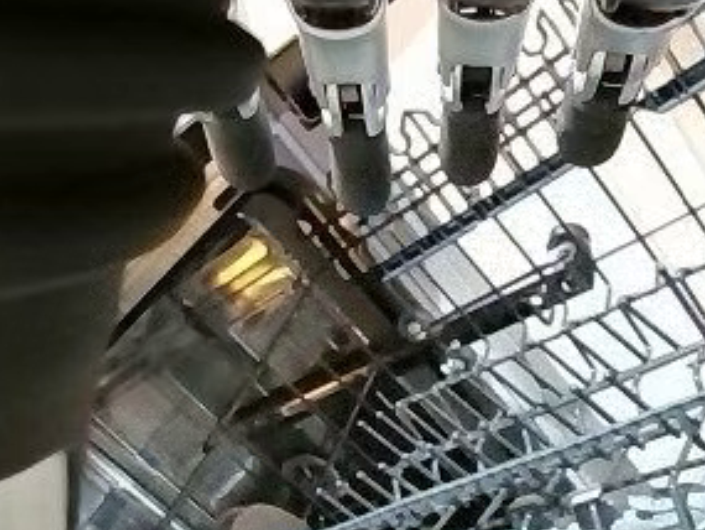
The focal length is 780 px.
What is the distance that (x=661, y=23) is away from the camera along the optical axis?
0.141 metres

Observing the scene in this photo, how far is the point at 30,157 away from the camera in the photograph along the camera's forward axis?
2.16 inches

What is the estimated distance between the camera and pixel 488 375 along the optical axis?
604 mm

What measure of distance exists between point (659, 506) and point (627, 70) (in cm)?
23.7

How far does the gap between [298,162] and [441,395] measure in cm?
21.0

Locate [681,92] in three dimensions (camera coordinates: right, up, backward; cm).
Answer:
(19.7, 10.0, -48.9)

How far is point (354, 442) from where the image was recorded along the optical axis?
55.4cm

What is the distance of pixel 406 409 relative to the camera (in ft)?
1.952

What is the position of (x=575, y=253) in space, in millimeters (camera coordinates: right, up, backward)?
(166, 7, -588)

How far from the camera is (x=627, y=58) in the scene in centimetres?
15.5

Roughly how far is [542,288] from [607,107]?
0.442 m

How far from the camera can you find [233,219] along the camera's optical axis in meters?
0.610

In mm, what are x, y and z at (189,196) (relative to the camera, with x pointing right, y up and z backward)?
(-13, 5, -66)

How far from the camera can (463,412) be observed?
1.980 feet

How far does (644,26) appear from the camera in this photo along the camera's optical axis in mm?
142

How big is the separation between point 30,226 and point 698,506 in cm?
33.6
